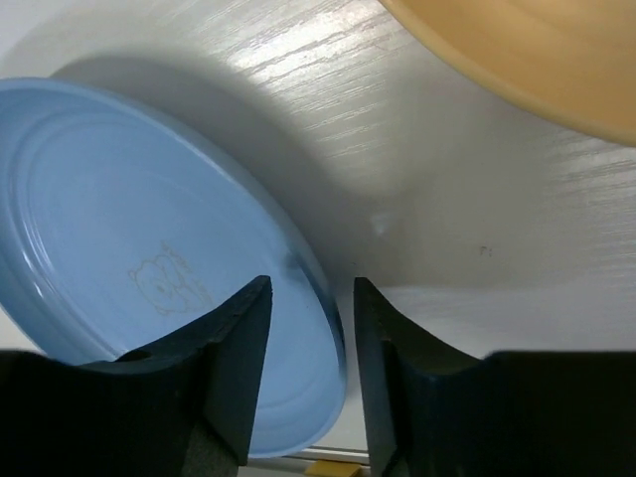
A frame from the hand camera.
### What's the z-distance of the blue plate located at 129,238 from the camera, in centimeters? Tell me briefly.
Maybe 17.9 centimetres.

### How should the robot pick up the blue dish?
It should pinch the rim gently between its fingers and lift slowly, keeping the dish level.

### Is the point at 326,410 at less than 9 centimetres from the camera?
no

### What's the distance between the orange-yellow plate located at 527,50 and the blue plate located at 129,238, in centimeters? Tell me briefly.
Close to 17.0 centimetres.

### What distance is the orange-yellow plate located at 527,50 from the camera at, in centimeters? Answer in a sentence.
The orange-yellow plate located at 527,50 sits about 8.5 centimetres away.

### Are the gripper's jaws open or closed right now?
The gripper is open, with a gap between its two dark fingers.

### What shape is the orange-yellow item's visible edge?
Its visible edge is a smooth curve, like part of a circle or oval.

